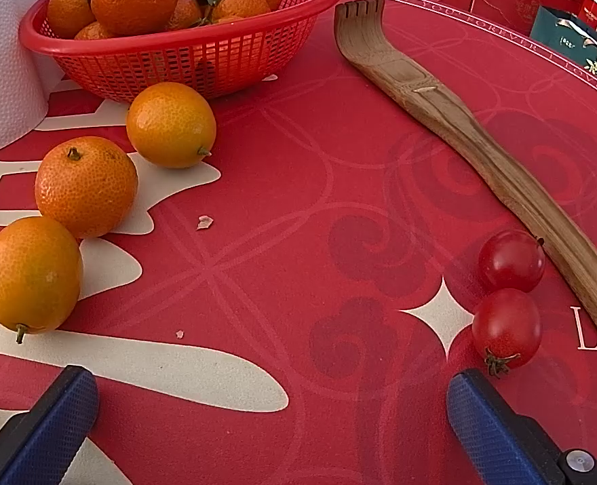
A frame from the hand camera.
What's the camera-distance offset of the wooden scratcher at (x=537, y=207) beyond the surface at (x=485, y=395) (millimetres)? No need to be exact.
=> Roughly 61 millimetres.
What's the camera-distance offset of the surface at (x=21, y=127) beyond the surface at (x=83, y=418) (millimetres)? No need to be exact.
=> Roughly 81 millimetres.
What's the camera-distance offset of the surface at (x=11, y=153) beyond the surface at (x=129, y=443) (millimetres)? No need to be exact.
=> Roughly 69 millimetres.
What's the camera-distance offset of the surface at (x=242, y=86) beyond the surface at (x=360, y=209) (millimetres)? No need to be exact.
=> Roughly 31 millimetres.
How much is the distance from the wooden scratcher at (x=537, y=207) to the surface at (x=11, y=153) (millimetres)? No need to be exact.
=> About 244 millimetres, straight-line.
